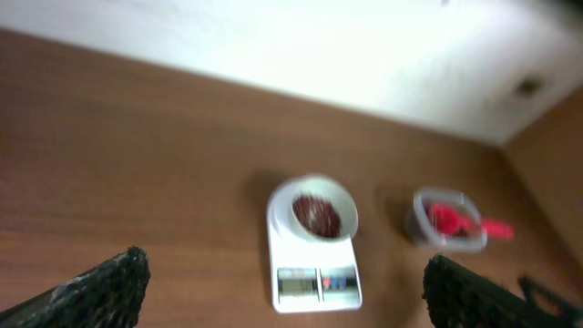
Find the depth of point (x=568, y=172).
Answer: ~842 millimetres
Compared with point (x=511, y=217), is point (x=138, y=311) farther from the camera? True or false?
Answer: False
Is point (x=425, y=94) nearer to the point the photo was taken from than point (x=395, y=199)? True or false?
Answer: False
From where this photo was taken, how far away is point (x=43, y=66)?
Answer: ~551 millimetres
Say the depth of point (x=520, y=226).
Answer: ~808 millimetres
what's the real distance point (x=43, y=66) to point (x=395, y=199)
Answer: ~770 millimetres
